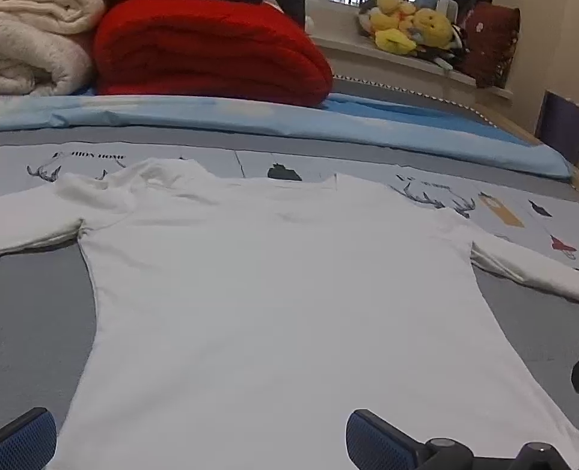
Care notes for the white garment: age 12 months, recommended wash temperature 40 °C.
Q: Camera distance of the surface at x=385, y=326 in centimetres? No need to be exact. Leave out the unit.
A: 45
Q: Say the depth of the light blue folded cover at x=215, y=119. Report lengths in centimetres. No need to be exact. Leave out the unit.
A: 89
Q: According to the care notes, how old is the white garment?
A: 12 months
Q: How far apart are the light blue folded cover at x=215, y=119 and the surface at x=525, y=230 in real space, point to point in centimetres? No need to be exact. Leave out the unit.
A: 64
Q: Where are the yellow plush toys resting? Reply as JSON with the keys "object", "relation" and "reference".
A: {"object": "yellow plush toys", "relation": "on", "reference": "window ledge"}
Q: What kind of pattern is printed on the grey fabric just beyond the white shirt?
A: It has a pale band printed with dark antlers and other small motifs.
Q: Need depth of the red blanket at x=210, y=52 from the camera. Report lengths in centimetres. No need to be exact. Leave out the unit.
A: 96
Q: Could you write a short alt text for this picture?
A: A white long-sleeved garment is spread flat on a grey printed cover, with folded bedding behind it and gripper parts at the bottom edge.
